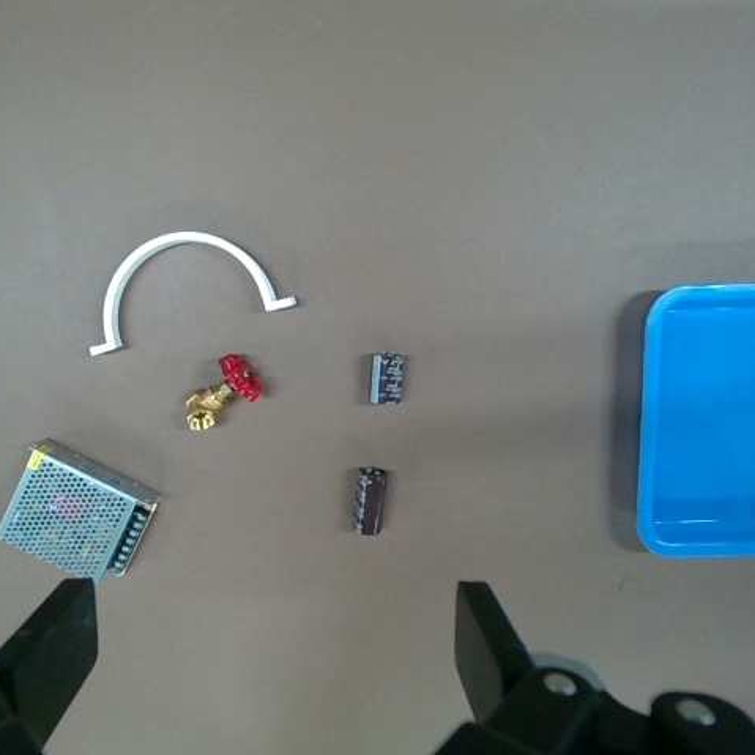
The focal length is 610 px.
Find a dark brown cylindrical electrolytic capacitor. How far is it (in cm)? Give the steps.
Position in the image: (369, 498)
Opposite edges: (365, 535), (374, 467)
Span in pixels = sqrt((374 - 365)**2 + (535 - 467)**2) = 69 px
True span ~ 6.7 cm
Depth = focal length * true span / span in pixels = 610 * 6.7 / 69 = 59.2 cm
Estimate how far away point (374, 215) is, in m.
0.583
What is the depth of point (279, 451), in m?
0.615
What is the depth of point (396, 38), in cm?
56.2
